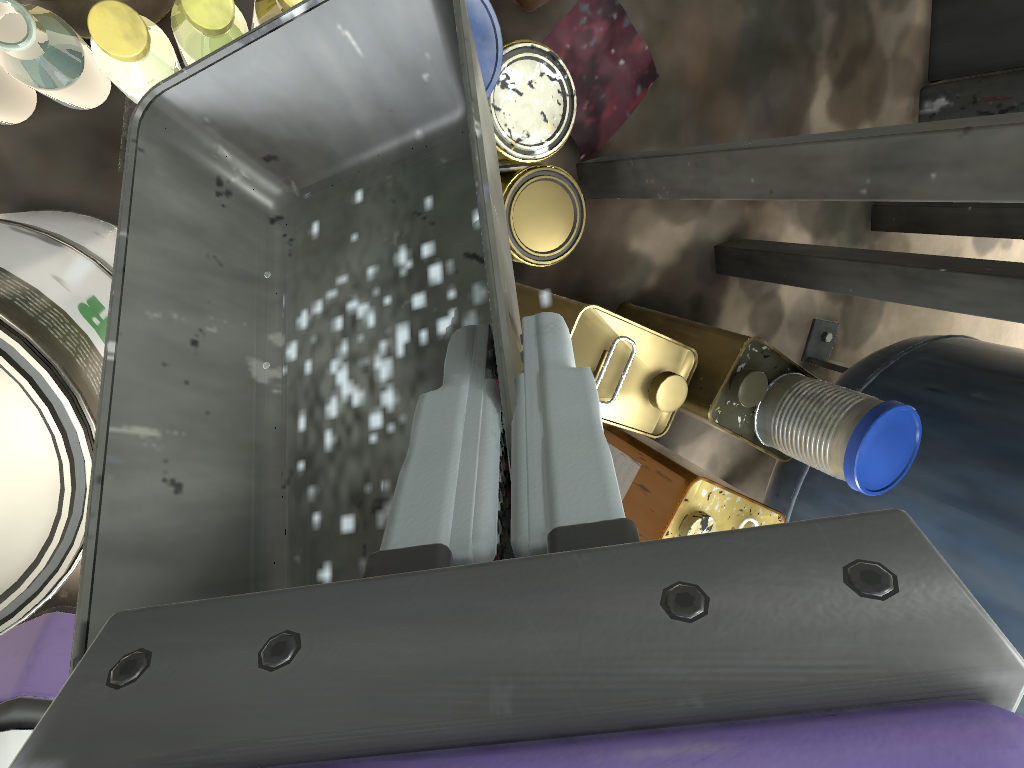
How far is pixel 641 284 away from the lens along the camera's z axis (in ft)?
2.50

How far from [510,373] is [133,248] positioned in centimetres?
14.1

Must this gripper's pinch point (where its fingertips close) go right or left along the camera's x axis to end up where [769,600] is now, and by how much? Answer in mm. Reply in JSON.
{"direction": "right", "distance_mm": 24}

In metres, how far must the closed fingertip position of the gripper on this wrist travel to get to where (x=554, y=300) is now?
0.40

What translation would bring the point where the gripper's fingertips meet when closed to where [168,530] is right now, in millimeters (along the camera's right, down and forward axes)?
(-99, 47, 13)

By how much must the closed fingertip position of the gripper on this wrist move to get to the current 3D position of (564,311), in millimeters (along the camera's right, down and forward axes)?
(46, -60, 368)

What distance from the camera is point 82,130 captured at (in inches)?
19.00

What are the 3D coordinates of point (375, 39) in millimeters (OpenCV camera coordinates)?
(-42, -107, 181)

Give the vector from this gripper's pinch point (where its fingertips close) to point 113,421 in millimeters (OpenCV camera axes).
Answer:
(-113, 15, 10)

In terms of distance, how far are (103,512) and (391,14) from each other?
0.16 m

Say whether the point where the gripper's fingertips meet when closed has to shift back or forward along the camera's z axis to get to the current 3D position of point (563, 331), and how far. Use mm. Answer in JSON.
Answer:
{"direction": "back", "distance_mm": 19}

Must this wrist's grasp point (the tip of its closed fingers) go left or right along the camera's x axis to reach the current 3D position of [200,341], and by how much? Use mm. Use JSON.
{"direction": "left", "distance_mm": 103}

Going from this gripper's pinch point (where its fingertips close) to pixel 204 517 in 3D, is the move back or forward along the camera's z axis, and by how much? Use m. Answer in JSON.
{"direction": "forward", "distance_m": 0.022}

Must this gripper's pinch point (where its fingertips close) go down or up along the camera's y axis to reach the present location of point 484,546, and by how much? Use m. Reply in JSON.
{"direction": "down", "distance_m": 0.028}

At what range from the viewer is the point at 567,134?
50.1 cm

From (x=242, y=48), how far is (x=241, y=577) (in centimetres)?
16.4

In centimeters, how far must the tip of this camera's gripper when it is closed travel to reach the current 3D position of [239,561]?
10.7

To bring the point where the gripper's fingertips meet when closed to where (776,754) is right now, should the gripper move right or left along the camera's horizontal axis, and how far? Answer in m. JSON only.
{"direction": "right", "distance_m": 0.019}

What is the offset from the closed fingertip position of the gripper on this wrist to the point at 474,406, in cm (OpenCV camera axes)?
(-0.8, 0.9, -3.8)

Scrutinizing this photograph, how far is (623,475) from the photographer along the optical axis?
0.65 metres
